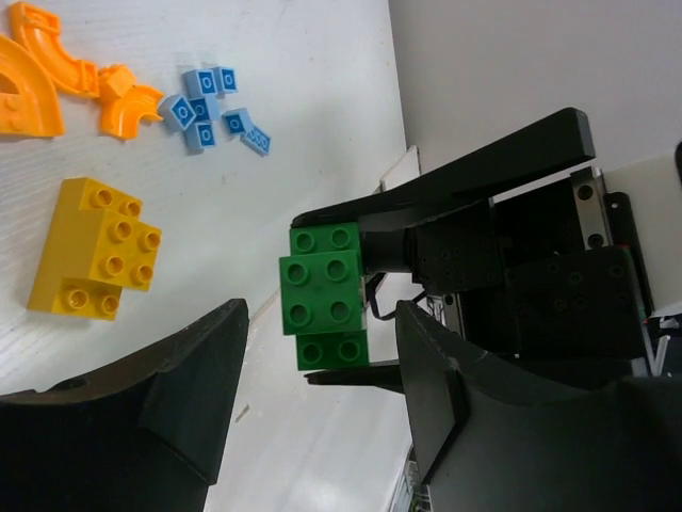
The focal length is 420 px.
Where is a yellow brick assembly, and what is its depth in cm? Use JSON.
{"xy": [100, 251], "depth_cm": 17.7}
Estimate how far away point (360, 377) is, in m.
0.172
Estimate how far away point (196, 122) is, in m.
0.268
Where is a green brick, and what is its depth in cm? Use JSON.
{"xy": [333, 351], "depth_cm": 17.6}
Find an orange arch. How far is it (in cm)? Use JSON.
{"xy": [29, 107], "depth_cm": 17.7}
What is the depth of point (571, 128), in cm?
15.6
